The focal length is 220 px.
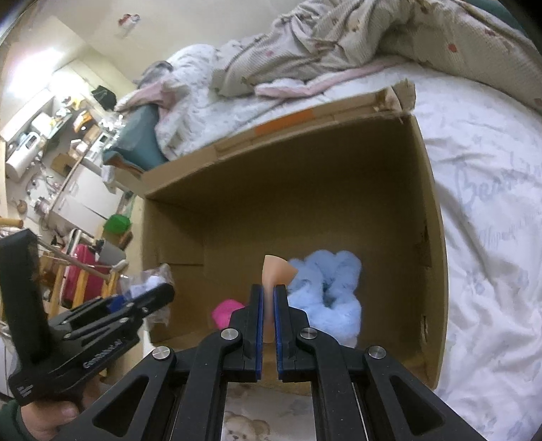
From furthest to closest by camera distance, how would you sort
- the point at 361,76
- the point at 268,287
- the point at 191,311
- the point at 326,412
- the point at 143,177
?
the point at 361,76 > the point at 191,311 > the point at 143,177 > the point at 268,287 > the point at 326,412

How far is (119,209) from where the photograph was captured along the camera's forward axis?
2.227 m

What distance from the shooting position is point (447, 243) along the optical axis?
7.23 inches

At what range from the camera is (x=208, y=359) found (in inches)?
2.32

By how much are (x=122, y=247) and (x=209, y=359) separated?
7.000ft

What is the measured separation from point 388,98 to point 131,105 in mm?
773

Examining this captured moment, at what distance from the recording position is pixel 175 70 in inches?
30.61

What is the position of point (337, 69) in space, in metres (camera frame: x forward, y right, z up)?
(0.458, 0.174, 0.401)

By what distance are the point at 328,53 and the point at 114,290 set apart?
1.710 metres

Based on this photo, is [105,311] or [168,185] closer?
[105,311]

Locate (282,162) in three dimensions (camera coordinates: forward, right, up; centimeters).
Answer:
(18.3, 1.0, 5.0)

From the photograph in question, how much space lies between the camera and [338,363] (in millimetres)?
56

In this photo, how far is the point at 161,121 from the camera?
22.15 inches

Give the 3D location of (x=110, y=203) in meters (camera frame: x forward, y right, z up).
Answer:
(2.154, -1.960, 0.251)

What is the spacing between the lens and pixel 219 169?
7.44 inches

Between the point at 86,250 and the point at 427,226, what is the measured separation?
2220 millimetres

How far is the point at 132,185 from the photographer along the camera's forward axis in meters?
0.856

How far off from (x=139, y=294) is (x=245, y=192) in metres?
0.160

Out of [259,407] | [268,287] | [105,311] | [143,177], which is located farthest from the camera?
[143,177]

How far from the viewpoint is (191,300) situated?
267mm

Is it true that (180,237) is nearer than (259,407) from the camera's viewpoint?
No

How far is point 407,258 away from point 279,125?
10.13 inches

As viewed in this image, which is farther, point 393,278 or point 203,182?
point 203,182
